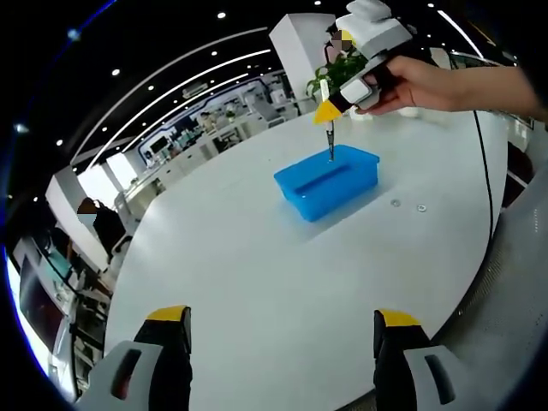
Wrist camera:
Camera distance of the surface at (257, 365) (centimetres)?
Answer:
about 15.5 cm
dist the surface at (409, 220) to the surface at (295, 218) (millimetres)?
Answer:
about 189 mm
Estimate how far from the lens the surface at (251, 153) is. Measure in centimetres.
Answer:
about 72.2 cm
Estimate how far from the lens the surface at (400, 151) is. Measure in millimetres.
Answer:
about 360 mm
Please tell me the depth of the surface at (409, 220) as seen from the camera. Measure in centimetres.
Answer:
about 22.1 cm
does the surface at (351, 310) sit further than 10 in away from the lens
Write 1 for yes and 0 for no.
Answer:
0
